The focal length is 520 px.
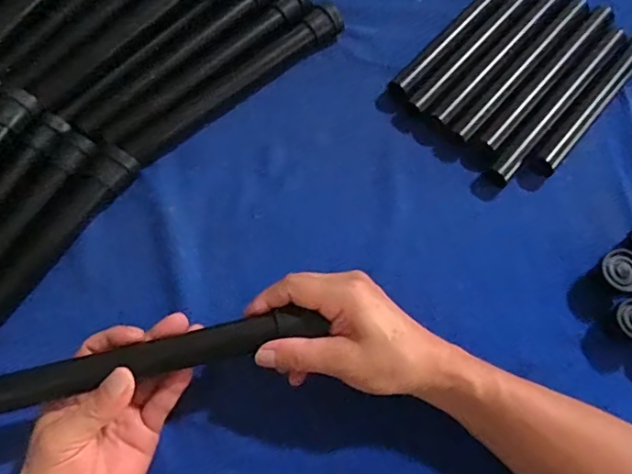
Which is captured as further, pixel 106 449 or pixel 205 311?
pixel 205 311

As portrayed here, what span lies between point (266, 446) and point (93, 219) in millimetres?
243

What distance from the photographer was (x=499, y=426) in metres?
0.361

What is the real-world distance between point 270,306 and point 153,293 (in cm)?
12.5

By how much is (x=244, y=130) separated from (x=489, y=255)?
9.94 inches

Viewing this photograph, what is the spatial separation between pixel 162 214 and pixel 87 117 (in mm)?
112

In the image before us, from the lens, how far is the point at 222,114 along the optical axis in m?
0.489

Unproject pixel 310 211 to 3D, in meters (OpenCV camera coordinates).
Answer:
(-0.005, -0.024, 0.469)

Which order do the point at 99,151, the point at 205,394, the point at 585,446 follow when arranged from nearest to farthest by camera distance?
the point at 585,446 < the point at 205,394 < the point at 99,151

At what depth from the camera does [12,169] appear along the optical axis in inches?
17.49

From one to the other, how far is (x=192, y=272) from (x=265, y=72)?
8.13 inches

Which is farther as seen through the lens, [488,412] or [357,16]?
[357,16]

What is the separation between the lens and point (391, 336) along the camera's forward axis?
0.355 metres

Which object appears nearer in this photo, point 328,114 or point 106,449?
point 106,449

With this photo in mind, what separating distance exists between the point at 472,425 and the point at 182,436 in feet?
0.711

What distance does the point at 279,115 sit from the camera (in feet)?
1.617

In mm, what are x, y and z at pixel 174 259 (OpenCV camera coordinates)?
(-121, 19, 448)

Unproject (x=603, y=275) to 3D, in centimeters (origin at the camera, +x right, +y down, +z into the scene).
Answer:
(24.3, 3.2, 42.9)

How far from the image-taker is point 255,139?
48.4cm

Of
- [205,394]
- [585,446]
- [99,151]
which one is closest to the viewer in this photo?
[585,446]

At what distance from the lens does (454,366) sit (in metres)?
0.361

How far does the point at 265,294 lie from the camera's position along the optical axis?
37.2cm

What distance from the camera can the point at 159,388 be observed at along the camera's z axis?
1.258 feet
